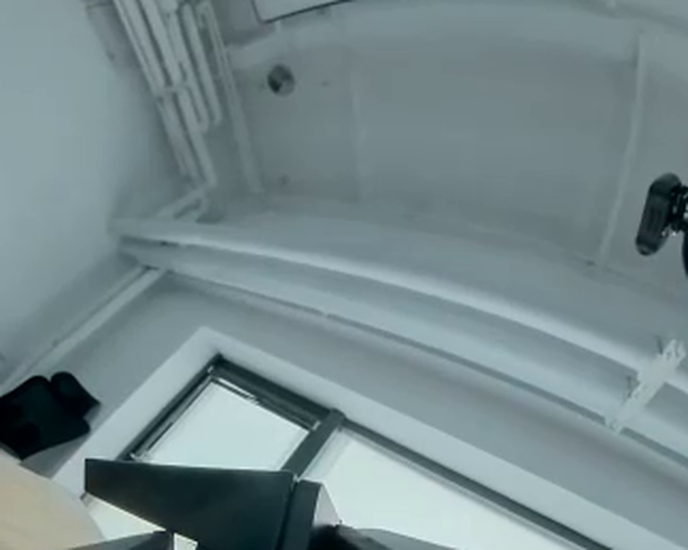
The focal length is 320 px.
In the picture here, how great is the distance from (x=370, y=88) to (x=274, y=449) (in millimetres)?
2313

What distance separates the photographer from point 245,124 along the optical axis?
260.7cm

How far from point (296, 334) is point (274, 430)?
553 millimetres

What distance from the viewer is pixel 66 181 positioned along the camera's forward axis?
1.840 metres

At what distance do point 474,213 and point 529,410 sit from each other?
1.404 meters

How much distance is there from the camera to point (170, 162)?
2.655m

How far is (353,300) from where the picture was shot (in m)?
1.422

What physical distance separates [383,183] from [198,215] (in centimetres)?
148.6

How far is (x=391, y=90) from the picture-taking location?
2130mm

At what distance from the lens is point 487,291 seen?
1129mm

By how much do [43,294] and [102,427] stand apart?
1.245 meters

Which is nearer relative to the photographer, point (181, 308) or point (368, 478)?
point (368, 478)

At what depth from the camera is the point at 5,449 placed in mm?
638

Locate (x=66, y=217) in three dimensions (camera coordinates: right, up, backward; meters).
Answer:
(-1.943, 0.566, -1.868)

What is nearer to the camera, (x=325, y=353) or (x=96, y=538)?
(x=96, y=538)

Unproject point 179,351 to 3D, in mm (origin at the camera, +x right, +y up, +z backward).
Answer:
(-972, -425, -1714)

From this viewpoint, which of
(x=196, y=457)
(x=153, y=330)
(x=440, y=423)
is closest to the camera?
(x=440, y=423)

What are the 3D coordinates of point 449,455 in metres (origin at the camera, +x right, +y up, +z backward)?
(0.509, -0.762, -1.312)

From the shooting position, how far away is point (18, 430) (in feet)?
3.010

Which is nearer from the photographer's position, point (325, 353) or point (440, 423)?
point (440, 423)

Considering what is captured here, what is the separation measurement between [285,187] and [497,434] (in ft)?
8.150

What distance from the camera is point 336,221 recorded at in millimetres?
2485

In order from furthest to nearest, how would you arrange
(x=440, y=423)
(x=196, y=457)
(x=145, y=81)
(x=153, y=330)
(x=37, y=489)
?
(x=145, y=81)
(x=153, y=330)
(x=196, y=457)
(x=440, y=423)
(x=37, y=489)
